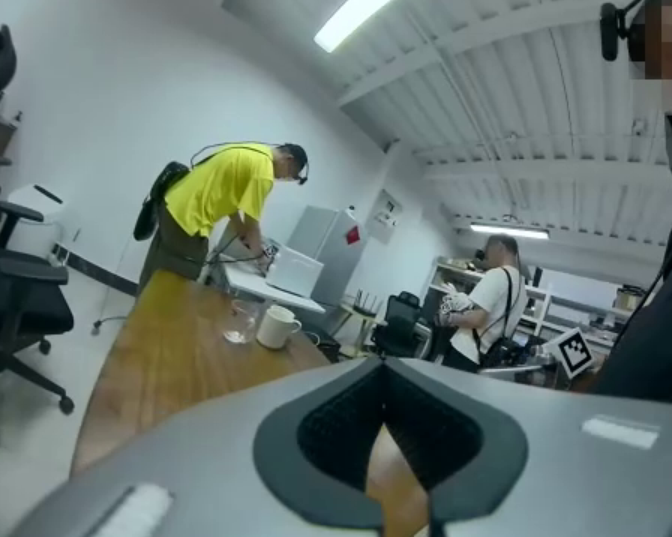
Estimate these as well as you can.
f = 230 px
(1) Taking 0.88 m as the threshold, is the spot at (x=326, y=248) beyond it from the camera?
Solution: yes
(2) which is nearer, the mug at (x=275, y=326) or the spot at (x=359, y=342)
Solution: the mug at (x=275, y=326)
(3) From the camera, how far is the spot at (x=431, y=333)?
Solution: approximately 2.13 m
